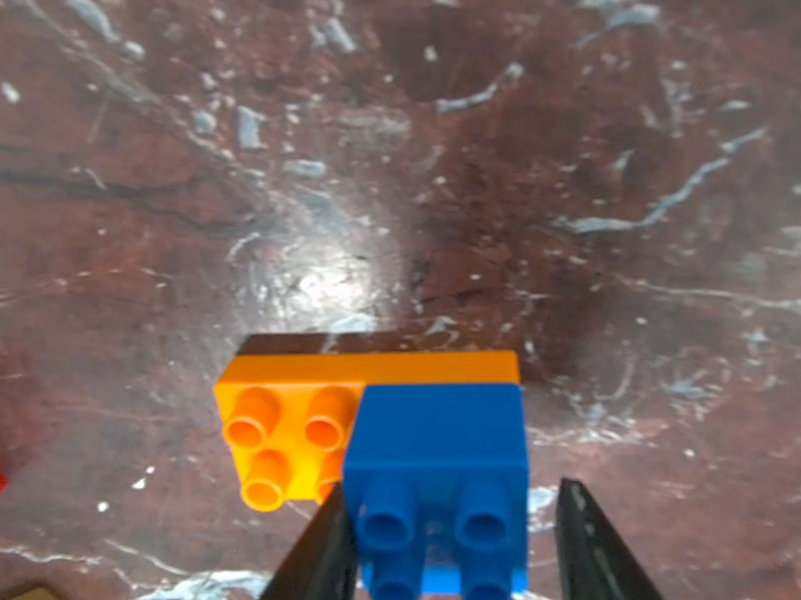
A hand sweeping in sideways from the left side of the frame would come level with which one first, the orange lego brick @ [288, 398] or the blue brick @ [436, 454]?
1: the orange lego brick 2: the blue brick
1
If someone looked at this image through the back of the sheet, on which side of the orange lego brick @ [288, 398] would they see the blue brick @ [436, 454], left or right?
1: left 2: right
1
